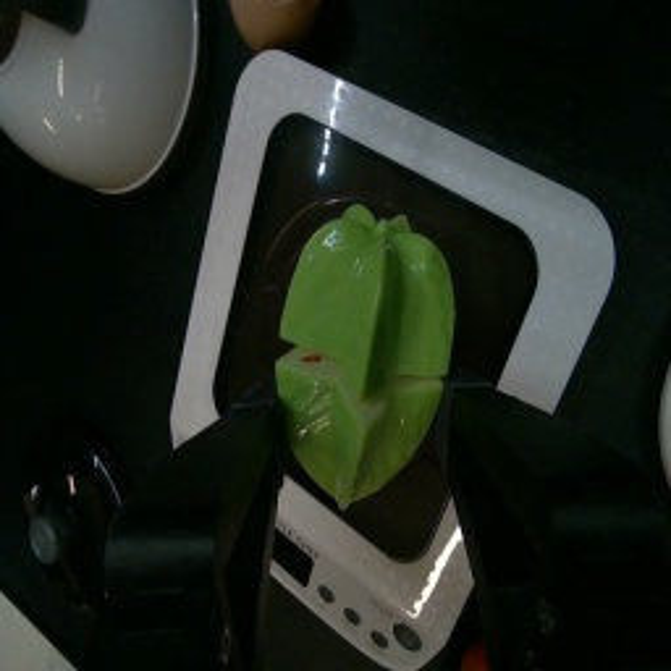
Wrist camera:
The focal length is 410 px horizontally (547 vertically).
1. Find the distance between the stove at (x=575, y=292) and the spot at pixel (x=651, y=457).
Options: 11.0 centimetres | 18.1 centimetres | 6.7 centimetres
6.7 centimetres
2. Depth reading at the stove at (x=575, y=292)?
Options: 3.8 centimetres | 25.9 centimetres | 7.2 centimetres | 13.6 centimetres
13.6 centimetres
3. Along the viewing direction, how far away is the spot at pixel (x=187, y=184)?
Options: 40.2 centimetres | 12.0 centimetres | 6.6 centimetres | 22.0 centimetres
22.0 centimetres
4. what depth is the spot at pixel (x=651, y=457) at
Options: 15.9 centimetres | 8.1 centimetres
15.9 centimetres
5. Find out if the spot at pixel (x=473, y=271) is farther than 10 centimetres from the camera
Options: No | Yes
Yes
6. Next: the spot at pixel (x=192, y=614) or the spot at pixel (x=460, y=302), which is closer to the camera?
Options: the spot at pixel (x=192, y=614) | the spot at pixel (x=460, y=302)
the spot at pixel (x=192, y=614)
7. Give the depth of the spot at pixel (x=74, y=66) relative to the camera.
Options: 10.6 centimetres | 16.9 centimetres | 27.0 centimetres
16.9 centimetres
